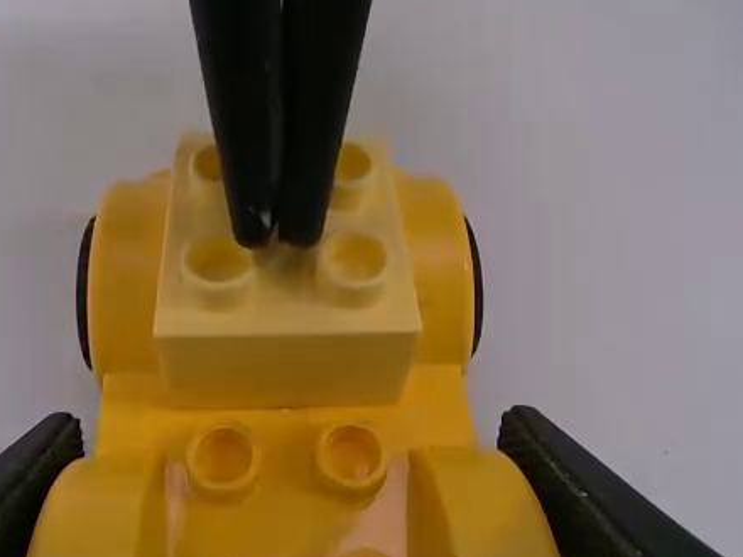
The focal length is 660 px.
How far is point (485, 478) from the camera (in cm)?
7.5
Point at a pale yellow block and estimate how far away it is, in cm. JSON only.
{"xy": [287, 345], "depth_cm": 7.8}
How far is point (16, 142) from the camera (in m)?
0.155
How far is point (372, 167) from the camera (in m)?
0.090
